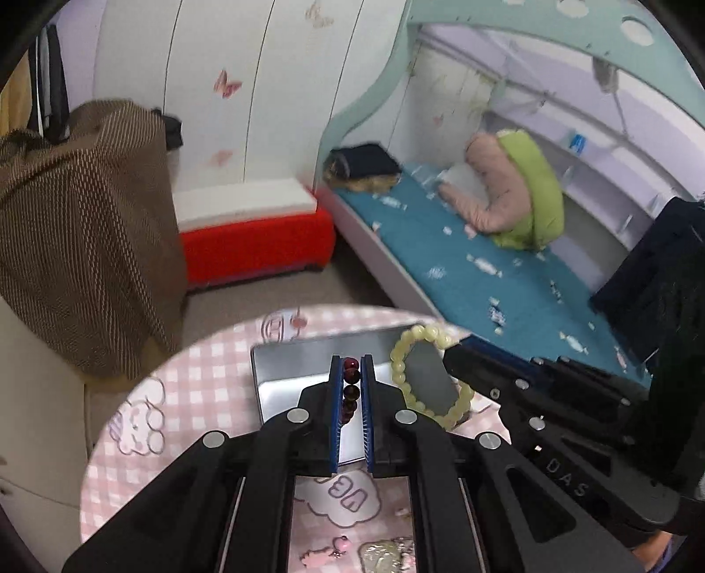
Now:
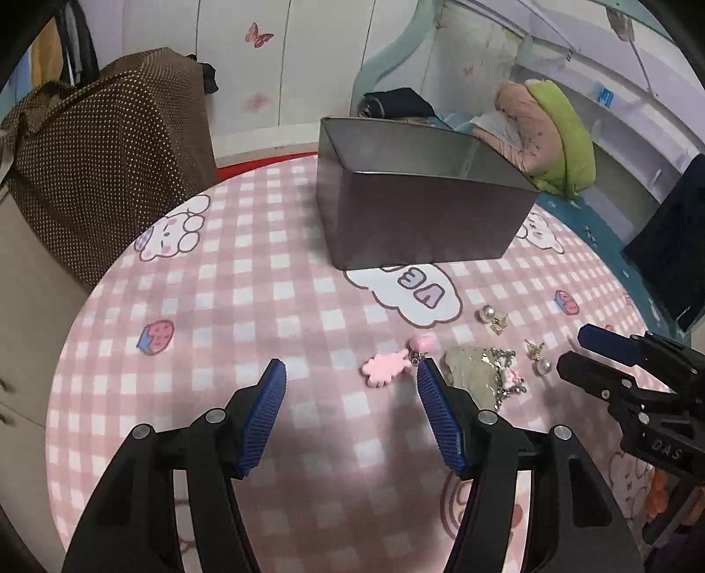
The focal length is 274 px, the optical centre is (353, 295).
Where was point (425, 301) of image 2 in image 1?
[350, 506]
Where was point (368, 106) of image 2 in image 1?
[334, 164]
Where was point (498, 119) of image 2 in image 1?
[466, 173]
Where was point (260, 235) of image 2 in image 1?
hidden
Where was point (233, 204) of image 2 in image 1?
[185, 400]
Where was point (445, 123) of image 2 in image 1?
[412, 176]
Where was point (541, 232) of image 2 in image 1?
hidden
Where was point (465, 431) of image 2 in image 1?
on the gripper
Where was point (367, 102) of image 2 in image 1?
[333, 159]
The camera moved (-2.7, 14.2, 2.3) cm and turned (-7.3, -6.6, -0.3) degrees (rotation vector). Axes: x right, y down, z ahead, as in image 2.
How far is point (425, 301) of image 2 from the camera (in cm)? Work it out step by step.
Match in image 1: (350, 506)
Lens distortion: too large to triangulate
Estimated depth: about 16.6 cm
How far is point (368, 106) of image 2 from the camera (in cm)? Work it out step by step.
Match in image 1: (334, 164)
Lens distortion: too large to triangulate
Estimated depth: about 109.0 cm
